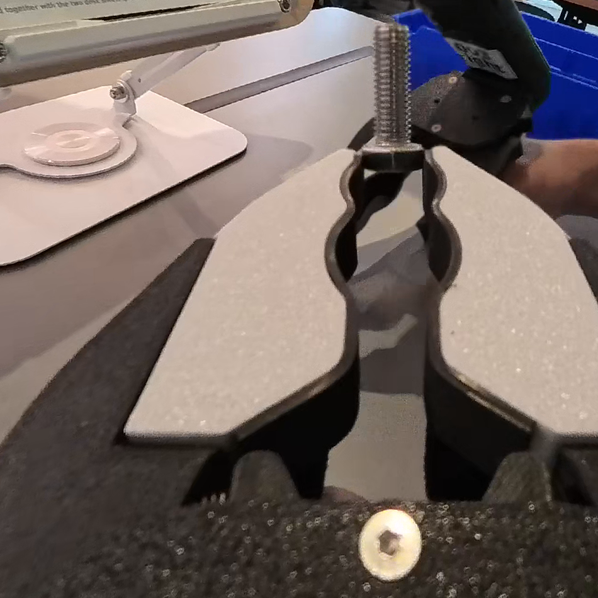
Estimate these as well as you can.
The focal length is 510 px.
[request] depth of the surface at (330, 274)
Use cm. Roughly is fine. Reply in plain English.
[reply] The surface at (330, 274) sits about 9 cm away.
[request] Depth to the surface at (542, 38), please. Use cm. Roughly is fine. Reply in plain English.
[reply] 53 cm or so.
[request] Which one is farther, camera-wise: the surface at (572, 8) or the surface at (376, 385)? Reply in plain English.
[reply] The surface at (572, 8) lies farther out.
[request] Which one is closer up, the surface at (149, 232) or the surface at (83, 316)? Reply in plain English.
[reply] The surface at (83, 316), I think.
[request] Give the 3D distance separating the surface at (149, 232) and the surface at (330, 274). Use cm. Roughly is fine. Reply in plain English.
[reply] That's roughly 29 cm.
